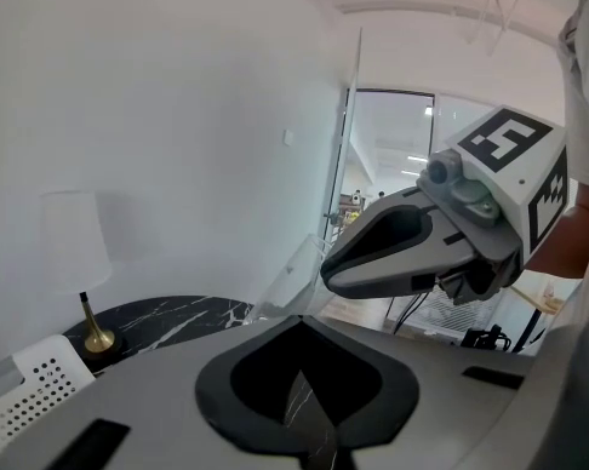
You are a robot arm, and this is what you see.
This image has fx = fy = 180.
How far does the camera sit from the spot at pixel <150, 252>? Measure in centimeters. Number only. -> 52.3
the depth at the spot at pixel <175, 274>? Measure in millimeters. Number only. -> 622
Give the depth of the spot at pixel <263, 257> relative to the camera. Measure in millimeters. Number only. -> 1063
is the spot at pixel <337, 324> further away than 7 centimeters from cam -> yep
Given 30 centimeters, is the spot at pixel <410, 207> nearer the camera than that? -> yep
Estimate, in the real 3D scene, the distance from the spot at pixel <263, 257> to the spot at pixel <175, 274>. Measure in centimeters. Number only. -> 51.9
